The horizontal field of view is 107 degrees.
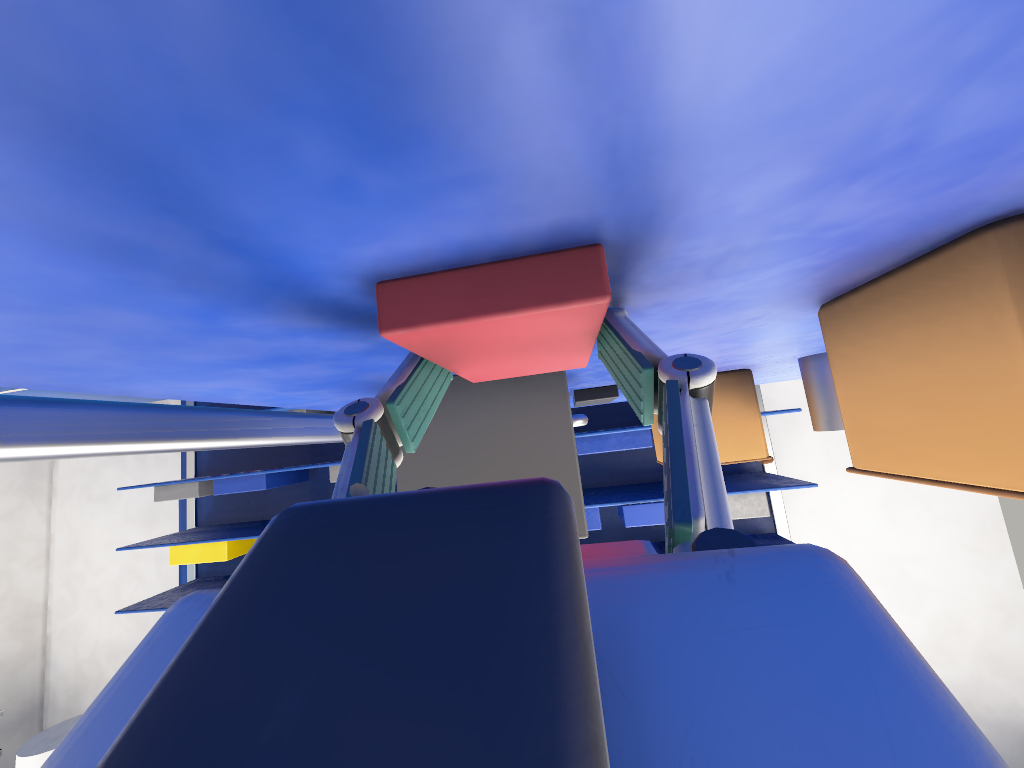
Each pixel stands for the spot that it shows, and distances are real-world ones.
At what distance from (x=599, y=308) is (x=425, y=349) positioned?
6.2 centimetres

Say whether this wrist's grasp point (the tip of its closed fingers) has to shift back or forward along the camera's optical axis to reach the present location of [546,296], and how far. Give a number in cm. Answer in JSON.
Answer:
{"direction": "back", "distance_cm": 6.3}

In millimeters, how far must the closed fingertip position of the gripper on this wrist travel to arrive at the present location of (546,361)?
21

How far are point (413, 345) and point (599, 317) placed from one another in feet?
0.20

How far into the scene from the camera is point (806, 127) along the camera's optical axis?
74 millimetres

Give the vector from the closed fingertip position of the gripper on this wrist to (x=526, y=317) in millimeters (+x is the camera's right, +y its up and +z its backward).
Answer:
(0, 9, 59)

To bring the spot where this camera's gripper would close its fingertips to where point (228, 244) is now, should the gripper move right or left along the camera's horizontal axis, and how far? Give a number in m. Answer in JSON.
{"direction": "left", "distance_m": 0.070}

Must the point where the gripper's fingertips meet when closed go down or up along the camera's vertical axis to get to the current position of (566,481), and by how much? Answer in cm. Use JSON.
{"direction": "down", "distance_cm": 8.1}

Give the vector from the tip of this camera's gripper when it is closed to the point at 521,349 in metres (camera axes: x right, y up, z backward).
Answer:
(0.000, 0.003, 0.017)

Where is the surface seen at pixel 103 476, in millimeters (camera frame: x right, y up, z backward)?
(-4890, -1107, -4579)

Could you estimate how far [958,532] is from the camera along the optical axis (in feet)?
10.73

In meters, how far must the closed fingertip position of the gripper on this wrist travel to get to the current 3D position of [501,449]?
0.13

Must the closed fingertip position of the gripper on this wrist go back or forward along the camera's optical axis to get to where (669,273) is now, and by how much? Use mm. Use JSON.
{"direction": "back", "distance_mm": 32}

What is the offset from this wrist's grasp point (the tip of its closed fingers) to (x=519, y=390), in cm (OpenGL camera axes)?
(0.2, -1.6, -11.6)

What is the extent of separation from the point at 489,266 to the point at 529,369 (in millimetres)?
99

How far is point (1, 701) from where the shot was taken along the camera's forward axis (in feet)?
13.29

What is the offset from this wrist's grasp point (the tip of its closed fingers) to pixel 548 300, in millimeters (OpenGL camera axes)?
(6, 13, 63)

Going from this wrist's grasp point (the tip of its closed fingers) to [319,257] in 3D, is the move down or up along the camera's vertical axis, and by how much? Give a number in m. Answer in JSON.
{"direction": "up", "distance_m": 0.022}

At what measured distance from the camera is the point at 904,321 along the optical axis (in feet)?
0.52

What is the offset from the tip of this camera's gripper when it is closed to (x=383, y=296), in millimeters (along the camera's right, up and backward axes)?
(-43, 16, 56)
